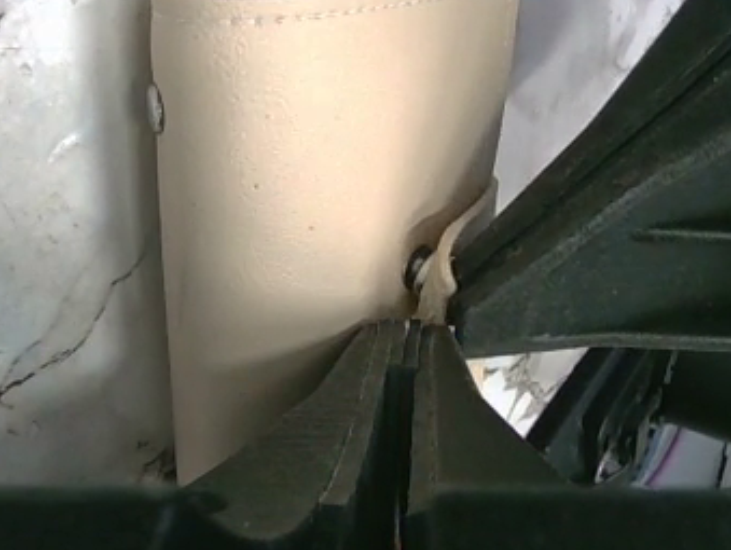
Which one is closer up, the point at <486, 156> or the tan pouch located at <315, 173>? the tan pouch located at <315, 173>
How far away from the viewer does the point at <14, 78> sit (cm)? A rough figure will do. ~10 cm
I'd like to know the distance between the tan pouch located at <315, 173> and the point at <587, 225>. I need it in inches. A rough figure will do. ~2 in
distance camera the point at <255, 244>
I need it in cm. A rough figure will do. ~12 cm
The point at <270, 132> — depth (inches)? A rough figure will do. ~5 in
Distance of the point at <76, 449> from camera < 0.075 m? no
